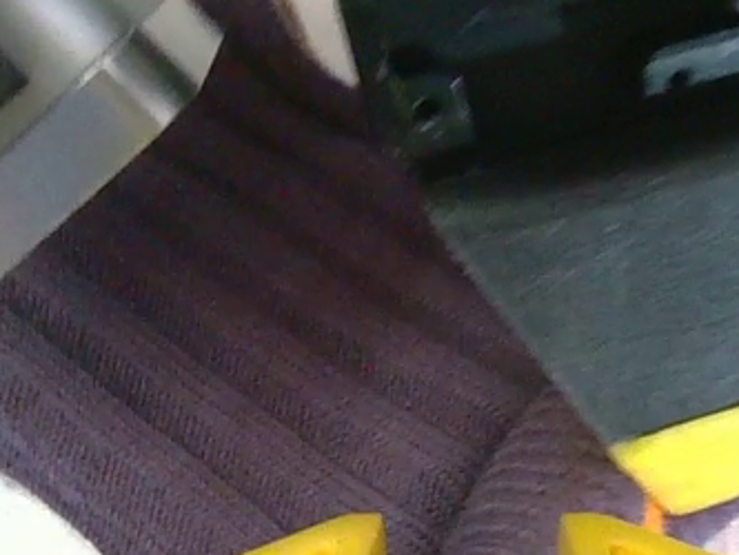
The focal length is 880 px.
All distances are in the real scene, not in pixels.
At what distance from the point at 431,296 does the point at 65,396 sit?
59 millimetres

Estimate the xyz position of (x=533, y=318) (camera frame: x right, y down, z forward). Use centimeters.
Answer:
(1.7, 0.4, 8.7)

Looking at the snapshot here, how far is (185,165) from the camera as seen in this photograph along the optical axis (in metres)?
0.156

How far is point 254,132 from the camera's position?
6.29 inches

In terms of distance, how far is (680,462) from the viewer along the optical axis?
10.1cm

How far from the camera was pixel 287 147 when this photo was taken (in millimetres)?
159

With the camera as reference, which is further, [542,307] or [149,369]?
[149,369]

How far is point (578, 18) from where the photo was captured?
7.7 centimetres

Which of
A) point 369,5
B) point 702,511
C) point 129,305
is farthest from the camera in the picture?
point 129,305

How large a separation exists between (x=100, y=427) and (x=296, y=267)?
0.129ft

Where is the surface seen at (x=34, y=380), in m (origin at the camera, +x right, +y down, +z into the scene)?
(-0.050, 0.015, 0.138)

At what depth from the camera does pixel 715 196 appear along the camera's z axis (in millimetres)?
80

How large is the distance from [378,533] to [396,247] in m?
0.070

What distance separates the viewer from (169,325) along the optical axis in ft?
0.471

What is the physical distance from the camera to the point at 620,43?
0.258 feet

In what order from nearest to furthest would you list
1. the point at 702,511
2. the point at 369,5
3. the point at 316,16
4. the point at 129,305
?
the point at 369,5 → the point at 702,511 → the point at 129,305 → the point at 316,16

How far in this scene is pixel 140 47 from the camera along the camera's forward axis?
0.086 m

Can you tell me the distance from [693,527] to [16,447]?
0.102m

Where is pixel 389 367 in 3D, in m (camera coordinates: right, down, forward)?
(0.004, 0.014, 0.143)

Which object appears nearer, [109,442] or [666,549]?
[666,549]

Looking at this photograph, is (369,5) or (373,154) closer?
(369,5)

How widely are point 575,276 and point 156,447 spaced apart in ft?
0.261
